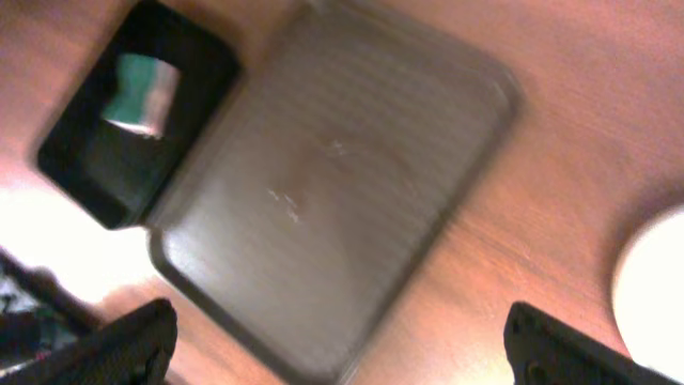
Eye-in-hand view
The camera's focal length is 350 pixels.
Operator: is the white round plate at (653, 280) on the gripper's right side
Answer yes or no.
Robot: Yes
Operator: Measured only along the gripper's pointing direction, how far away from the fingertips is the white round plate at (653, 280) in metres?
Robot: 0.189 m
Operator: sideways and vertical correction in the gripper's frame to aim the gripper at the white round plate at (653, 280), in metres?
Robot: 0.293 m right, 0.139 m down
